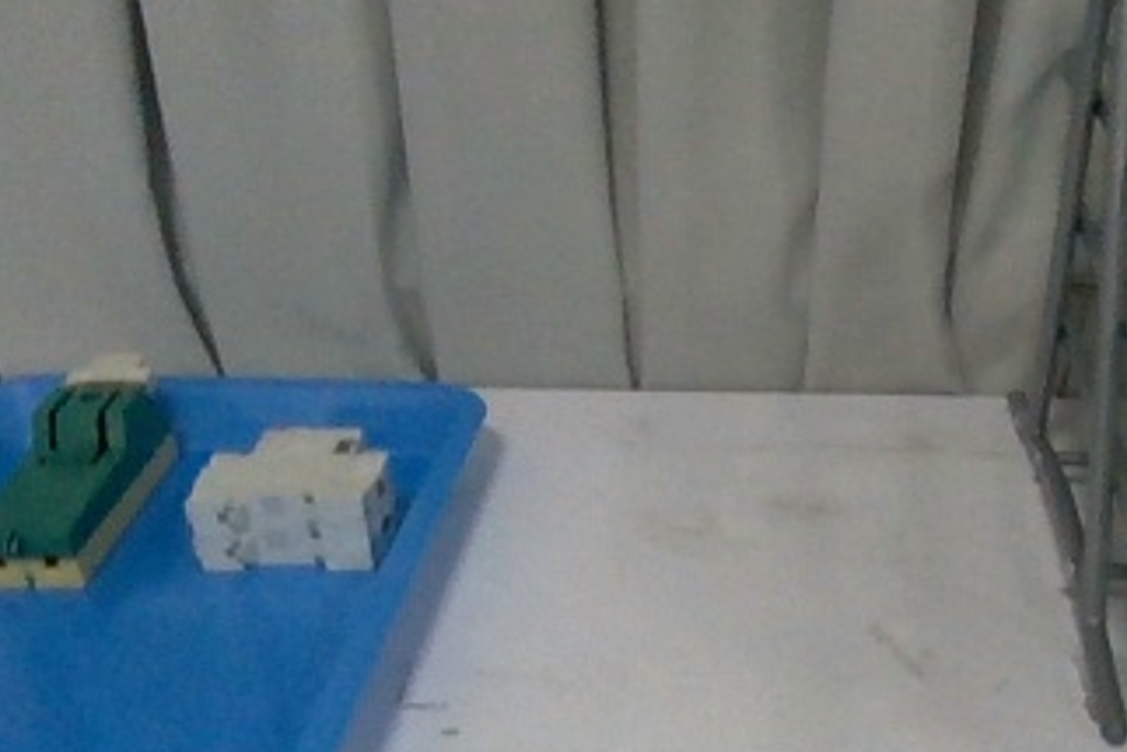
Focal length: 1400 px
Q1. I'm about to grab the white block seen at (288,501). How wide is it (cm)?
A1. 8.3 cm, roughly.

Q2. I'd like to know the distance between the blue tray seen at (40,634) and the green-and-cream block seen at (68,487). I need it in cm.
A2. Around 7.4 cm.

